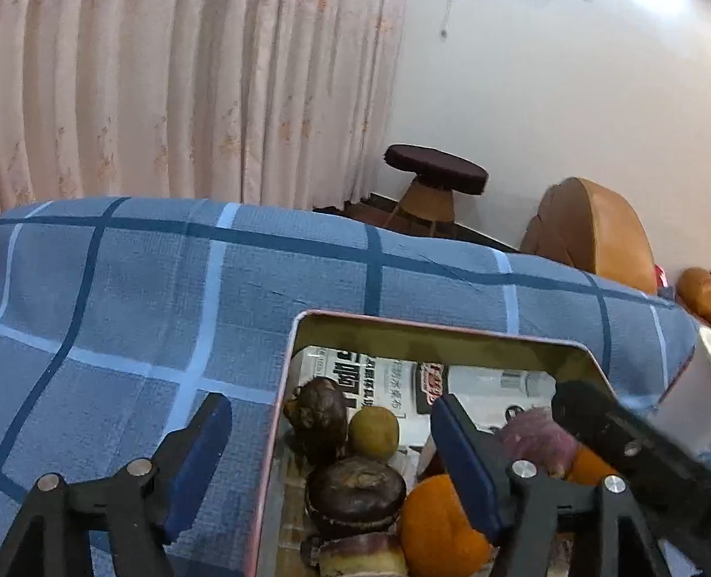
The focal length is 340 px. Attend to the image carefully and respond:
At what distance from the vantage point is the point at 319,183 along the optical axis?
1.921 meters

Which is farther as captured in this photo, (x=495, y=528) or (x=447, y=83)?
(x=447, y=83)

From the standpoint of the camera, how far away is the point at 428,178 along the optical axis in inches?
71.81

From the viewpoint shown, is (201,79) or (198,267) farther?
(201,79)

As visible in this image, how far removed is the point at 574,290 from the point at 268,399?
0.248 m

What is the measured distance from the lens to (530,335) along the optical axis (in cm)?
22.6

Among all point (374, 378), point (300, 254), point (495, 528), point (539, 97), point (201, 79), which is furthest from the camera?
point (539, 97)

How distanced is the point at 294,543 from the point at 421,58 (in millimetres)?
2526

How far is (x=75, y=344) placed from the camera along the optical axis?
0.172 metres

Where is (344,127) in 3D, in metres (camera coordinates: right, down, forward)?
(-0.052, -0.938, 1.839)

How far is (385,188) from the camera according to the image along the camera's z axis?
248.3 cm

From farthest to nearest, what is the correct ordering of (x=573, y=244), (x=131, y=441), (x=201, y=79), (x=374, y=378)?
(x=573, y=244) → (x=201, y=79) → (x=374, y=378) → (x=131, y=441)

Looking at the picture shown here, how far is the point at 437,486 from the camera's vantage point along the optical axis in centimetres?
11.3

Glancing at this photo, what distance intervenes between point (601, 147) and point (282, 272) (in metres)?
2.428

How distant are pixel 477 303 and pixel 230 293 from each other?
0.167 m

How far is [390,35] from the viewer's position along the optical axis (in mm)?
1751

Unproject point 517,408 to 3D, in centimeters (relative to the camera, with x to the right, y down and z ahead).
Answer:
(10.9, 7.8, 20.1)

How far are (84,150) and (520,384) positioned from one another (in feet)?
3.593

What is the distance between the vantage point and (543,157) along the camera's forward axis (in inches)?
76.10

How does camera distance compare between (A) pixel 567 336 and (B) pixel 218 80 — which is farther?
(B) pixel 218 80

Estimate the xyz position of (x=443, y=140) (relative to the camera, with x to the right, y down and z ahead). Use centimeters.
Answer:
(62.6, -103.2, 218.6)

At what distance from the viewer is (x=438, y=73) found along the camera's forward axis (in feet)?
6.383

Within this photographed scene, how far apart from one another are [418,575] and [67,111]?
3.455 feet
